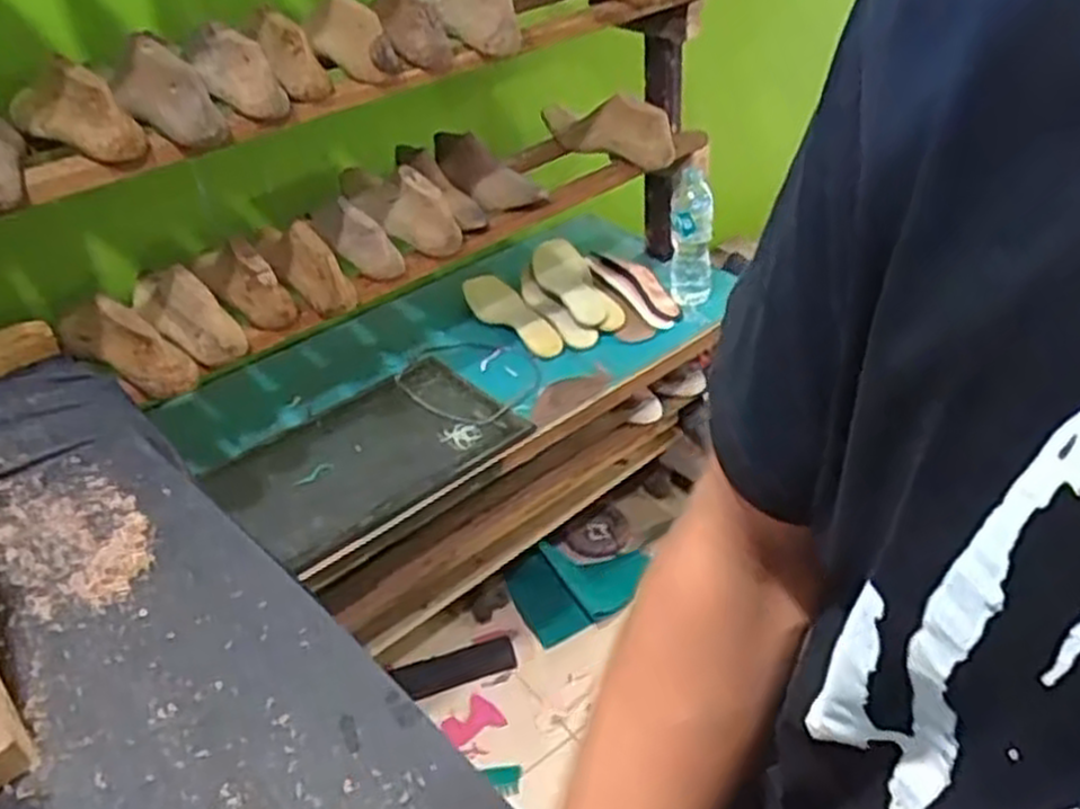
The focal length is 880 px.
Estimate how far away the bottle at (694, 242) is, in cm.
146.5
